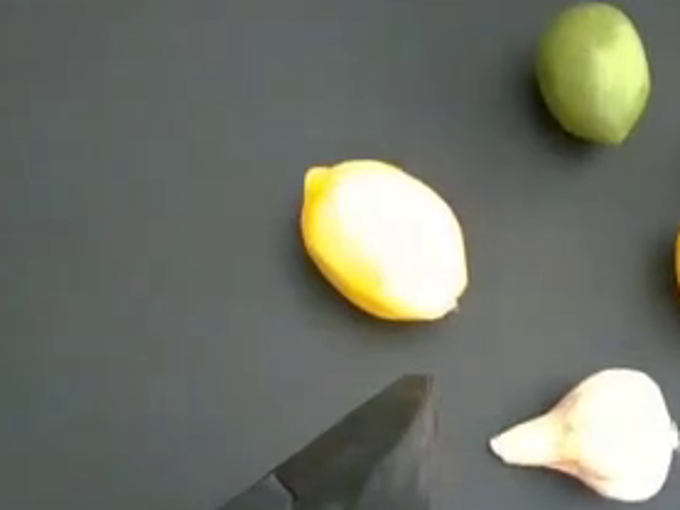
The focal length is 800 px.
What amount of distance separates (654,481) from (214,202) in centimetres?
19.6

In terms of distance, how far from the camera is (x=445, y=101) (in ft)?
1.133

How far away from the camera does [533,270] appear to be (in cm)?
32.6

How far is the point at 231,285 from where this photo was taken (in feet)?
1.024

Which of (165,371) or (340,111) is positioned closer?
(165,371)

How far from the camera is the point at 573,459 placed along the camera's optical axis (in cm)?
27.8

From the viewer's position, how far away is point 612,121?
1.031 ft

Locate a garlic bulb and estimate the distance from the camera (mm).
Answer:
[590, 435], 275 mm

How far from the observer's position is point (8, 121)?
1.062ft

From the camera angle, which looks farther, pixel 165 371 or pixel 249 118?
pixel 249 118

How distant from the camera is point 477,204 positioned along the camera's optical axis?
0.332 meters

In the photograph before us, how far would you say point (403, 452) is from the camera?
0.082 metres

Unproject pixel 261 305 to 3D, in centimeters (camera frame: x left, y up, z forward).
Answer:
(2.8, -1.9, 31.1)

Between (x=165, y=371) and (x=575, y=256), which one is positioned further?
(x=575, y=256)

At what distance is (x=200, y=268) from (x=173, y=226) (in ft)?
0.062

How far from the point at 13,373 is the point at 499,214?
0.620 ft

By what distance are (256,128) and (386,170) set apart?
0.067 metres

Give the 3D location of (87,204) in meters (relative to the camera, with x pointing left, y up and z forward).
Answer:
(0.090, 0.018, 0.317)
